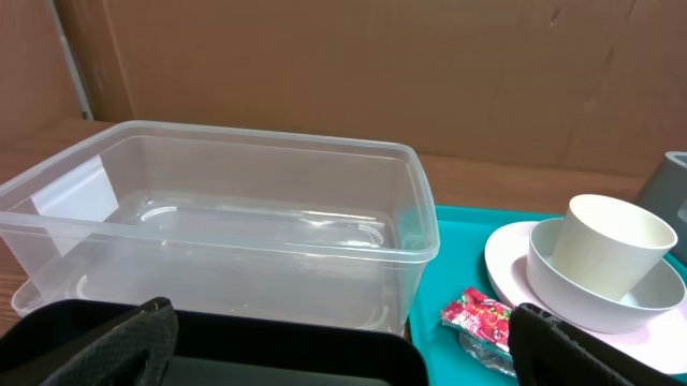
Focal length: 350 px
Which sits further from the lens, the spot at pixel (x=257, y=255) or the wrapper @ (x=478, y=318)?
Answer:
wrapper @ (x=478, y=318)
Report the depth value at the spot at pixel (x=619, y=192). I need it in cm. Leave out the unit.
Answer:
54.2
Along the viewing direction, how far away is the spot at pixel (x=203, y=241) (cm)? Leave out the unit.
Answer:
22.3
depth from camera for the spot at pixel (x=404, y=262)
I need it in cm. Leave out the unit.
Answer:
21.7
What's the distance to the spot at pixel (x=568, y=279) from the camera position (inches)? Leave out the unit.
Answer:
11.1
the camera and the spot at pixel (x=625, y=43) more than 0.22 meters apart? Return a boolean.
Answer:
True
